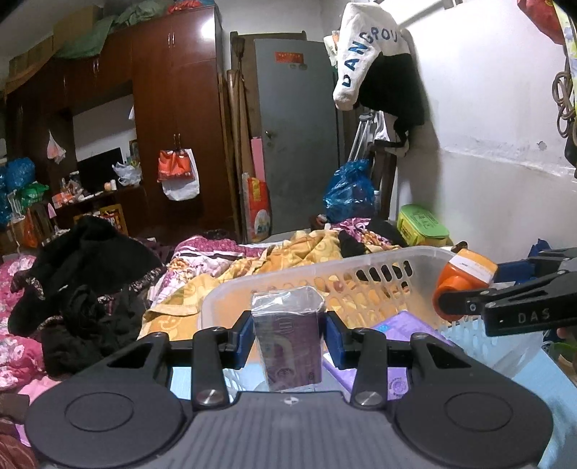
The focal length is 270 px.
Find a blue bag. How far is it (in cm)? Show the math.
Pixel: (349, 196)
Edges: (325, 194), (373, 187)
Size in pixels = sqrt((373 - 325)^2 + (194 - 187)^2) = 49 px
Physical size ≈ 28.2 cm
Depth = focal length * physical size / size in pixels = 270 * 28.2 / 49 = 155.4 cm
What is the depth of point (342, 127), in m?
2.352
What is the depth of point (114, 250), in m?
1.000
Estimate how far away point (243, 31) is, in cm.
197.1
